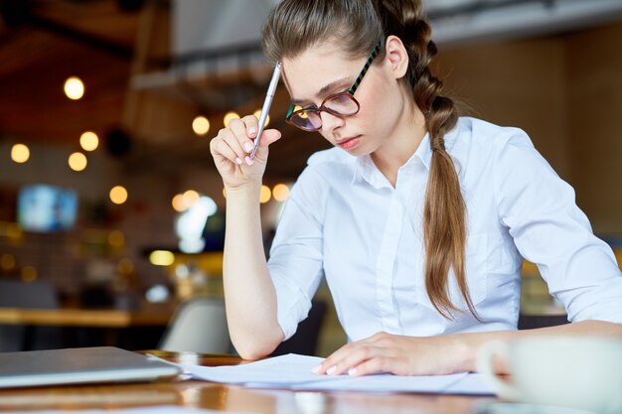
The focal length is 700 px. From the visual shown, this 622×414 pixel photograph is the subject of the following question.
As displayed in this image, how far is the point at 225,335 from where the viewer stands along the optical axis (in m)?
2.64

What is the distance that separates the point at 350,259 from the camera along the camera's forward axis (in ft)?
4.46

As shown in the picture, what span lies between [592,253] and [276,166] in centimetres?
887

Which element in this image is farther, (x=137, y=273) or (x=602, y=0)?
(x=137, y=273)

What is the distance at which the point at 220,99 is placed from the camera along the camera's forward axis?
32.0ft

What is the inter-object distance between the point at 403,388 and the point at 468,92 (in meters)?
6.80

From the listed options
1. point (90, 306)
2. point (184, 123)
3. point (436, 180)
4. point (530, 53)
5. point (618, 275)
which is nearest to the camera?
point (618, 275)

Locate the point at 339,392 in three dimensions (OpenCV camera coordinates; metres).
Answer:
(0.03, 0.19, 0.72)

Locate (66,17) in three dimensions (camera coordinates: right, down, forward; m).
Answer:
(-2.87, -2.23, 8.23)

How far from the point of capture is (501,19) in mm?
5699

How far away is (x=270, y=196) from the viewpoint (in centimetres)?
1095

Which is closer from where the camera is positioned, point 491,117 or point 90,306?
point 90,306

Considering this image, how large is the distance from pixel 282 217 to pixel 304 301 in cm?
21

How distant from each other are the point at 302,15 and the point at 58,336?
3.29m

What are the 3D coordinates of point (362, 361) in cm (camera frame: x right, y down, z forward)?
(6, 19, 85)

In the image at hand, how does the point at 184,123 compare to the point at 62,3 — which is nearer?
the point at 62,3

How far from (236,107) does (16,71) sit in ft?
9.33

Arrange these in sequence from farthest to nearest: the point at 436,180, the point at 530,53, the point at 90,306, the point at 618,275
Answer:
the point at 530,53 > the point at 90,306 > the point at 436,180 > the point at 618,275

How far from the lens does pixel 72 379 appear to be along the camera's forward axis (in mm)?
729

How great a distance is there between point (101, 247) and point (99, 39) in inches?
143

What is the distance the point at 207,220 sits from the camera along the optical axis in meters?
8.06

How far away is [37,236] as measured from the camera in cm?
1046

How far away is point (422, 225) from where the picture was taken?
126cm
